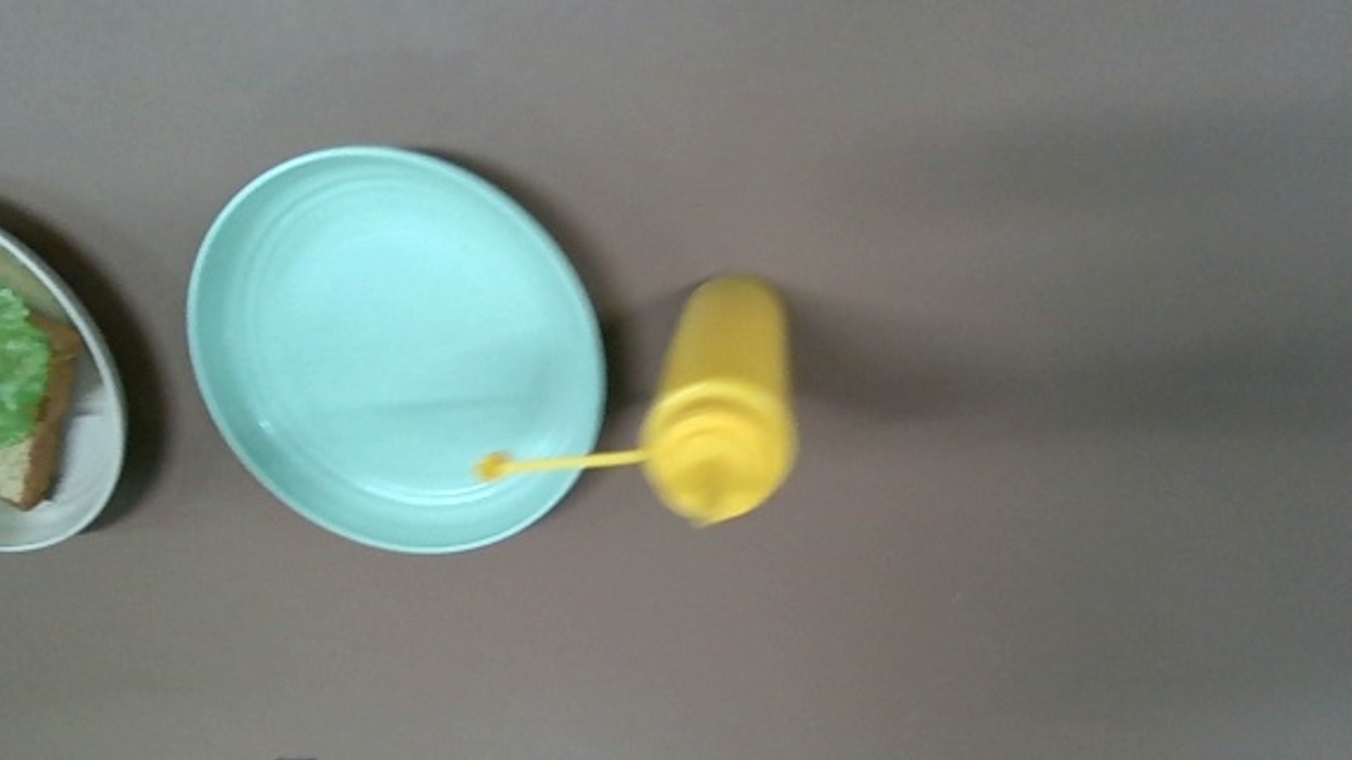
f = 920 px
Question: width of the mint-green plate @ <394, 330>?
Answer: ~196 mm.

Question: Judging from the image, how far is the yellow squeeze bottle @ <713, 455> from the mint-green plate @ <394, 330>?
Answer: ~219 mm.

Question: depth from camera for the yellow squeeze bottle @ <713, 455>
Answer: ~284 mm.

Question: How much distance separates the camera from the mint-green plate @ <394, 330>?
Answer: ~439 mm.

